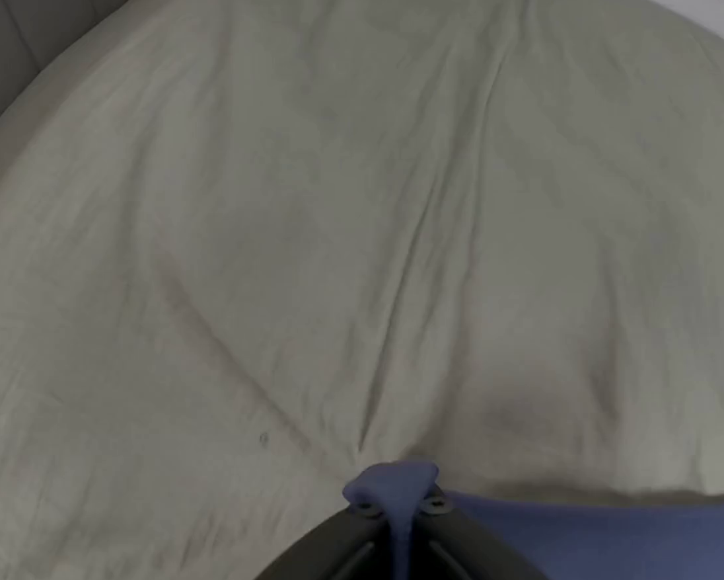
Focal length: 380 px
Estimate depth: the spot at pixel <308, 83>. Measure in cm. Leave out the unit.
22.2
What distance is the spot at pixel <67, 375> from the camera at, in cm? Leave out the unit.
14.1
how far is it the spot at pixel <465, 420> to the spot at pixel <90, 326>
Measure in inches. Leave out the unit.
6.8
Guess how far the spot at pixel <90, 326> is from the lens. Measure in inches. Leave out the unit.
6.0
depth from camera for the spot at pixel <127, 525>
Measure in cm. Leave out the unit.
11.1
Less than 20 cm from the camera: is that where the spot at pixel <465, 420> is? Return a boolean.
true
